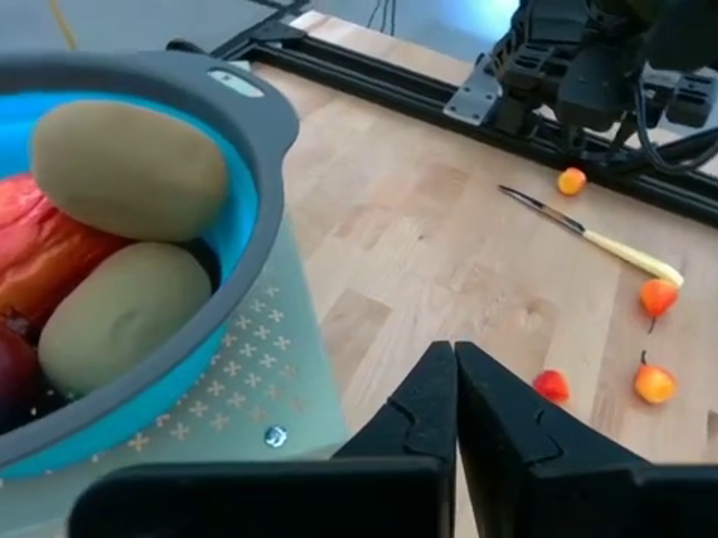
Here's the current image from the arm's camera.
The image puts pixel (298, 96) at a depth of 660 millimetres.
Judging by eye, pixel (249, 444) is 209 millimetres from the camera.
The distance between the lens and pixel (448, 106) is 617 millimetres.
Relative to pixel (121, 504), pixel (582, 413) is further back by 346 millimetres.
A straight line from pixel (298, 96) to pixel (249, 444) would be 546 millimetres long.
